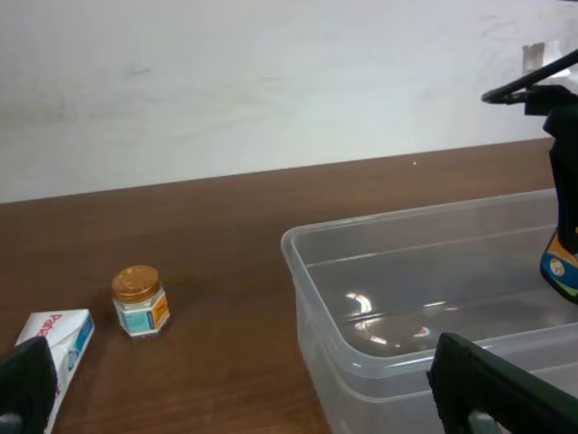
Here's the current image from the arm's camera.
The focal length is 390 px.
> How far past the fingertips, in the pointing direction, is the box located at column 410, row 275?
~7.8 inches.
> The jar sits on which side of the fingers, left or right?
Left.
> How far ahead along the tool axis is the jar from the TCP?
~7.3 inches.
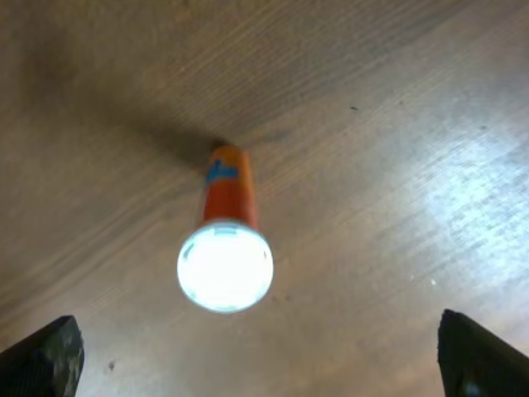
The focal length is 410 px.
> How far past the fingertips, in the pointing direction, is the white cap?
~2.0 inches.
